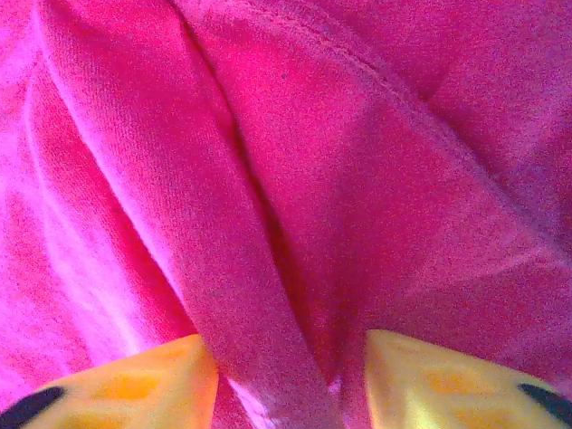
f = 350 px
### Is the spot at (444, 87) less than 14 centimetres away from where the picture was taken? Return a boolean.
true

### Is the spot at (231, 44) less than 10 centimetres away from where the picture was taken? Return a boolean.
true

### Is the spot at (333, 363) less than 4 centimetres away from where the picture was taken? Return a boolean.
false

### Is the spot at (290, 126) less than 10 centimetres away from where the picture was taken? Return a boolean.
true

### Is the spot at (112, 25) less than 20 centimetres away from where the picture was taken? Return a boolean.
true

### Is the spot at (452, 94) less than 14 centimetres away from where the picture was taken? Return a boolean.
true

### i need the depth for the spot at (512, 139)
7.8 centimetres

